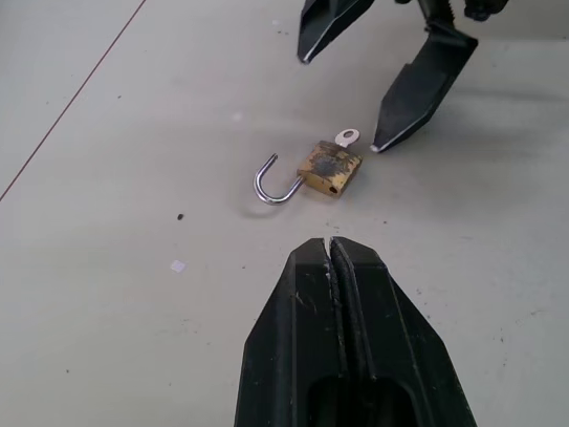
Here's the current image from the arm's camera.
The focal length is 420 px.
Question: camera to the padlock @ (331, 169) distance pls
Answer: Around 7.8 in.

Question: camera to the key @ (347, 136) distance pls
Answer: Around 8.6 in.

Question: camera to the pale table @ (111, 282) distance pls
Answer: Around 7.0 in.

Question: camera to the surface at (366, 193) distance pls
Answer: Around 7.9 in.

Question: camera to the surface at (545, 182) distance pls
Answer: Around 7.7 in.

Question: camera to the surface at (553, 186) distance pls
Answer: Around 7.6 in.

